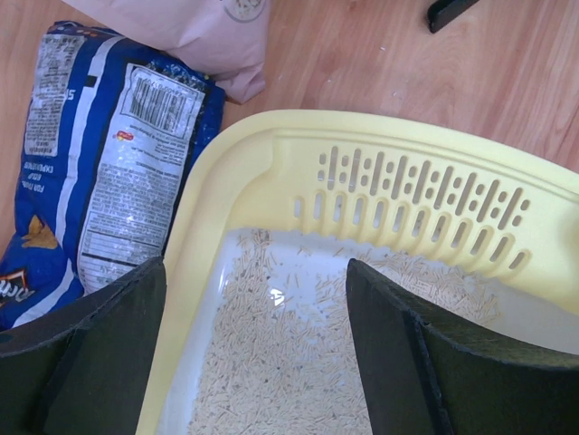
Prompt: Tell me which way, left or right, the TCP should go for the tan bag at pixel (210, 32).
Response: Left

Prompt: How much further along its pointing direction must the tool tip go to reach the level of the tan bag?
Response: About 18.6 centimetres

